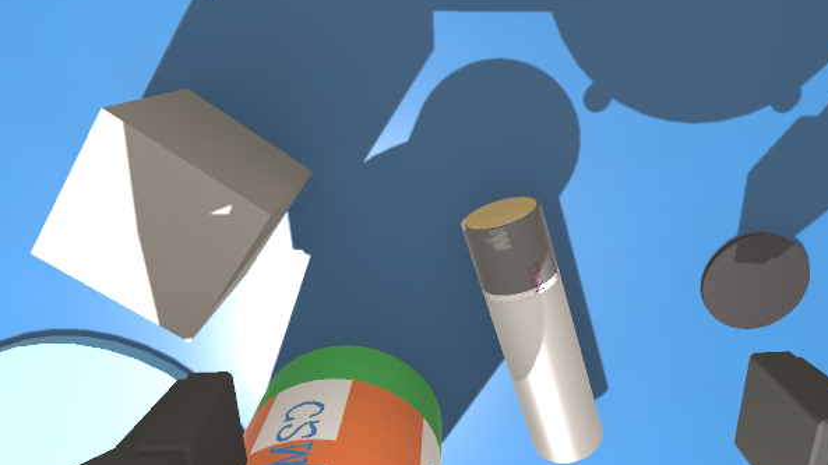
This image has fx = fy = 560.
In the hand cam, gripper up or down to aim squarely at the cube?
up
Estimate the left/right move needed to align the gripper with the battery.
12mm right
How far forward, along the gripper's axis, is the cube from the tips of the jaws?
11mm
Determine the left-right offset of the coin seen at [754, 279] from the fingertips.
69mm right
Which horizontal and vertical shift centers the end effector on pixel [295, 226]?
44mm left and 21mm up
